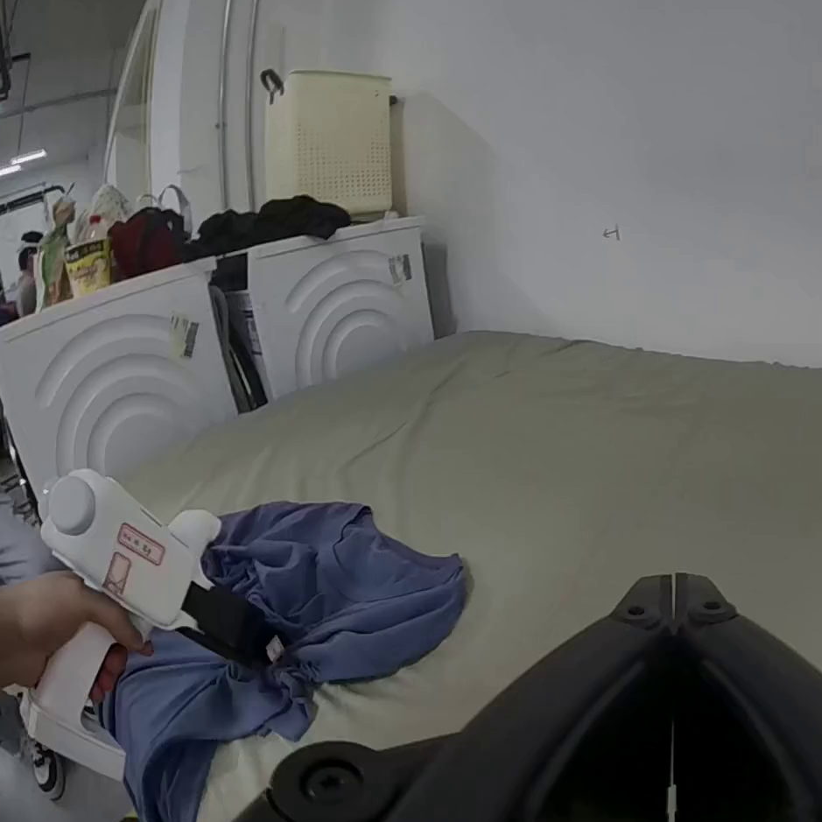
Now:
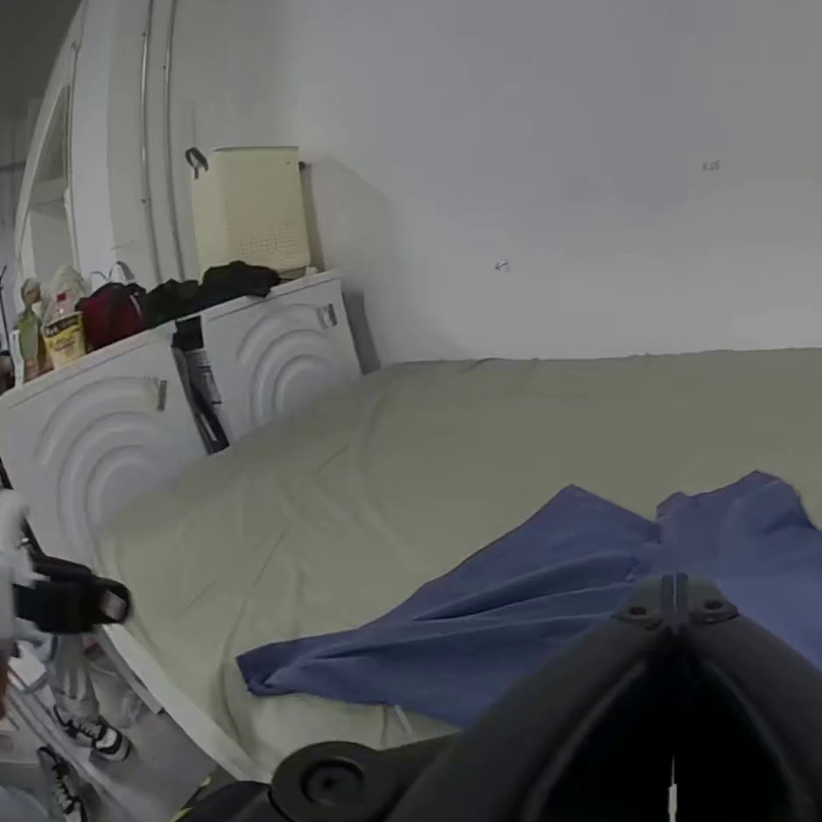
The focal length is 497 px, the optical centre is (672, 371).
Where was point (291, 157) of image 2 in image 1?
[380, 88]
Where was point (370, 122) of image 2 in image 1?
[473, 57]
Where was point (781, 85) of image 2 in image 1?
out of view
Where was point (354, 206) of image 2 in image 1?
[446, 149]
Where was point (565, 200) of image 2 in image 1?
[696, 164]
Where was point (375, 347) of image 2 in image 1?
[452, 309]
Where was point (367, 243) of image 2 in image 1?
[456, 192]
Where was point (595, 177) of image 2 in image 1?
[736, 140]
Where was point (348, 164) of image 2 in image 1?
[444, 102]
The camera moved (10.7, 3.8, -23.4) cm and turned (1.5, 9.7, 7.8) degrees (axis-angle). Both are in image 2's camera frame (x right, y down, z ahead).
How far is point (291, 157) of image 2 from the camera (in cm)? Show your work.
Match in image 1: (380, 88)
Lens distortion: too large to triangulate
Estimated depth: about 135.0 cm
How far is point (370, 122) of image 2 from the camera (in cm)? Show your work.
Match in image 1: (473, 57)
Lens distortion: too large to triangulate
Estimated depth: about 135.8 cm
